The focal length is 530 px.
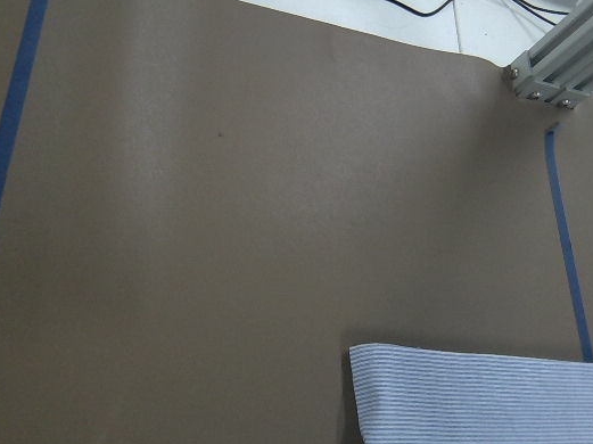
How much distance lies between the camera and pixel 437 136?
40.8 centimetres

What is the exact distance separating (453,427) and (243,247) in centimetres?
17.0

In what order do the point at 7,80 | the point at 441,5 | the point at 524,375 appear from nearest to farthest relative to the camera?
the point at 7,80
the point at 524,375
the point at 441,5

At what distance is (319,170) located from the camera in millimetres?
363

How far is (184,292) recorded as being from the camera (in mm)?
304

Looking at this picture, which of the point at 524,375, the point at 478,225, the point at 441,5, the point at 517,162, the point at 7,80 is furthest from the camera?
the point at 441,5

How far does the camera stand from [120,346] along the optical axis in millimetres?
283

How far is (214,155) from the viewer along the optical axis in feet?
1.120

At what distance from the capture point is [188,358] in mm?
291

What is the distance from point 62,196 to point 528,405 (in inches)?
12.48

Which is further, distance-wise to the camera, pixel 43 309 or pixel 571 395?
pixel 571 395

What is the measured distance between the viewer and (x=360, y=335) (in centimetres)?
32.8

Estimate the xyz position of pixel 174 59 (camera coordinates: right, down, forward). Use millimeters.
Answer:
(-81, -109, 358)

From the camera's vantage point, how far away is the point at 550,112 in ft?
1.501

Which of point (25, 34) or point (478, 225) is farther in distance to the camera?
point (478, 225)

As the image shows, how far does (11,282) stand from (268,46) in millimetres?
231

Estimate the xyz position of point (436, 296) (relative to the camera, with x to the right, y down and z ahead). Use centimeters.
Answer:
(9.5, 5.1, 35.5)

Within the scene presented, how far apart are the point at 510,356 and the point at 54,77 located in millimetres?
341

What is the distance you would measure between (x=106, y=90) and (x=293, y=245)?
0.151 m

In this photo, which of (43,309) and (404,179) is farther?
(404,179)

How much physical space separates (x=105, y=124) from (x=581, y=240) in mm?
363

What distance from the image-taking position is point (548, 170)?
17.06 inches

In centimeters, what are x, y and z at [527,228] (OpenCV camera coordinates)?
(17.9, 0.5, 40.3)
